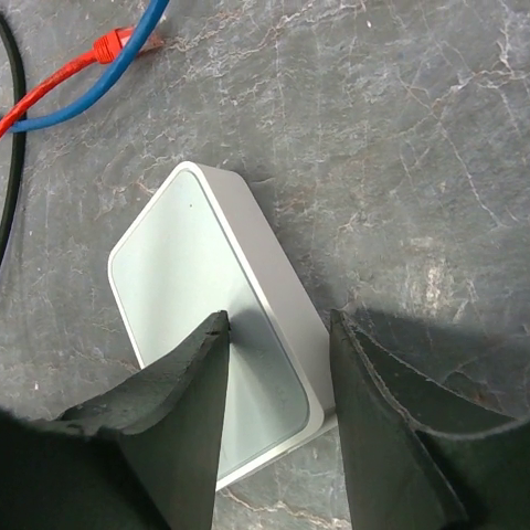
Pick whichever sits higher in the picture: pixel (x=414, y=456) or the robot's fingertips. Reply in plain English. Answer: The robot's fingertips are higher in the picture.
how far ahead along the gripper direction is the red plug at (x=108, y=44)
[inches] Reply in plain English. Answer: The red plug at (x=108, y=44): 5.3 in.
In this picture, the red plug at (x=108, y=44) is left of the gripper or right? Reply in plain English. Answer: Left, no doubt.
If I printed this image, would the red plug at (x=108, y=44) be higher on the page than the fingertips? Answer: Yes.
